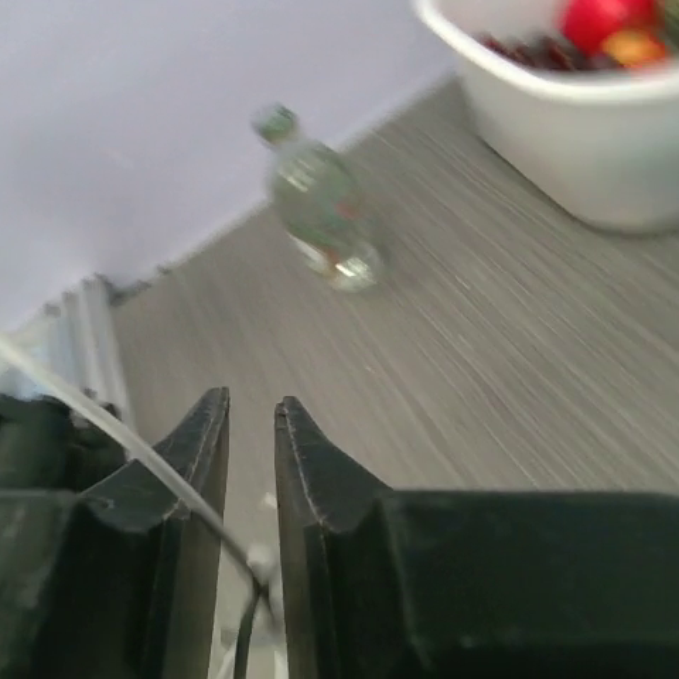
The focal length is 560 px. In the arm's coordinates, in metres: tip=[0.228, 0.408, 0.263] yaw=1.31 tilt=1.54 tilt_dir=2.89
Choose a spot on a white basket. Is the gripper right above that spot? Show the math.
White basket: at (614, 144)
Going straight down, the gripper lands at: (444, 603)
Error right in the image ≈ 0.165 m
Error up in the image ≈ 0.213 m
Image right, in the arm's axes = (cos(yaw), sin(yaw)) = (cos(1.31), sin(1.31)) = (0.258, 0.966)
Image up, in the arm's axes = (-sin(yaw), cos(yaw)) = (-0.966, 0.258)
Move = error right · image right + error up · image up = 0.165 · (0.258, 0.966) + 0.213 · (-0.966, 0.258) = (-0.163, 0.214) m
New position = tip + move = (0.228, 0.408) + (-0.163, 0.214) = (0.065, 0.622) m
Length of the move = √((-0.163)² + 0.214²) = 0.269 m
Lined up (within 0.02 m)? 0.269 ≥ 0.02, so no
